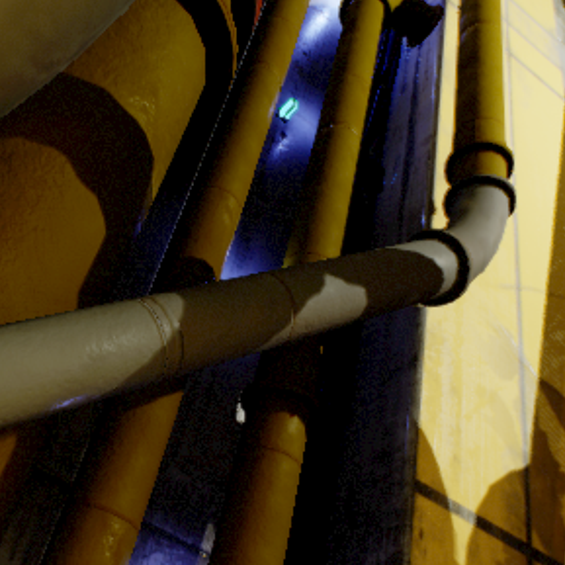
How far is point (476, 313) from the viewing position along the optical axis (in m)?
3.44

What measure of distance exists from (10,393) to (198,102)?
207 cm

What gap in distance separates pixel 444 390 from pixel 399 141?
2.06m

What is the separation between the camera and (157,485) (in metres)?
2.33

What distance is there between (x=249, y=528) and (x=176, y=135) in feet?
5.07

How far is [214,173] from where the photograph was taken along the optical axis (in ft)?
9.27

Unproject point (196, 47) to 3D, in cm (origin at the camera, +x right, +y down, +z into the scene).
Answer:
(-39, -98, 274)

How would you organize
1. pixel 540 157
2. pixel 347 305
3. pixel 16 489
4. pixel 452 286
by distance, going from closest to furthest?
1. pixel 16 489
2. pixel 347 305
3. pixel 452 286
4. pixel 540 157

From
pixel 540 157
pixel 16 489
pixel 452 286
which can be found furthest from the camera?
pixel 540 157

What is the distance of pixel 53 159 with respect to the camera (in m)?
1.87

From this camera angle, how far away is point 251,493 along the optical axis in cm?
214

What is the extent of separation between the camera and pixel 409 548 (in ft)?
7.79

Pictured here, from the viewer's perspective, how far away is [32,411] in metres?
1.37

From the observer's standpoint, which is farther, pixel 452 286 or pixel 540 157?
pixel 540 157

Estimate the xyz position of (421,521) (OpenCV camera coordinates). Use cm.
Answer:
(51, 93, 248)

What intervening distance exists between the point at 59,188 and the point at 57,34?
34.7 inches

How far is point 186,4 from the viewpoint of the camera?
2.73m

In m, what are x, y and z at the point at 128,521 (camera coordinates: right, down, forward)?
(-0.47, 0.72, 1.77)

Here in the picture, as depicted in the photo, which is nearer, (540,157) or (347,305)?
(347,305)

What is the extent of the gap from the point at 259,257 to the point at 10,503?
206 centimetres

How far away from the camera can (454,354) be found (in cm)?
315

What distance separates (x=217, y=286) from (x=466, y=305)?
1889 mm
